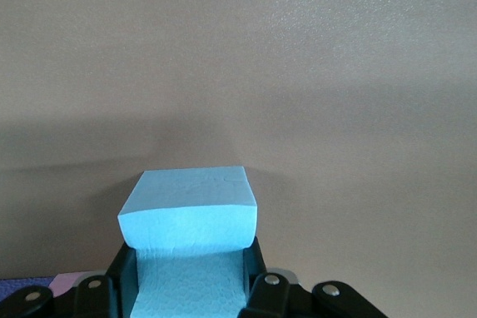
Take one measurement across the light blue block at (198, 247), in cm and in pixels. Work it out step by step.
Physical size: about 4.8 cm
Endpoints: (137, 251), (249, 245)
Size in the image = sqrt((249 - 137)^2 + (251 - 245)^2) = 112 px
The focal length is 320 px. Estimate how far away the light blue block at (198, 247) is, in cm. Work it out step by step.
Depth = focal length * physical size / size in the image = 320 * 4.8 / 112 = 13.7 cm
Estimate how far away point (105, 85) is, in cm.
18.0
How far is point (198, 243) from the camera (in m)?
0.137
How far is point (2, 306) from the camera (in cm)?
10.1
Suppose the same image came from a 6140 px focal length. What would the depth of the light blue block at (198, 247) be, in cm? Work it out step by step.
Depth = focal length * physical size / size in the image = 6140 * 4.8 / 112 = 263.1 cm
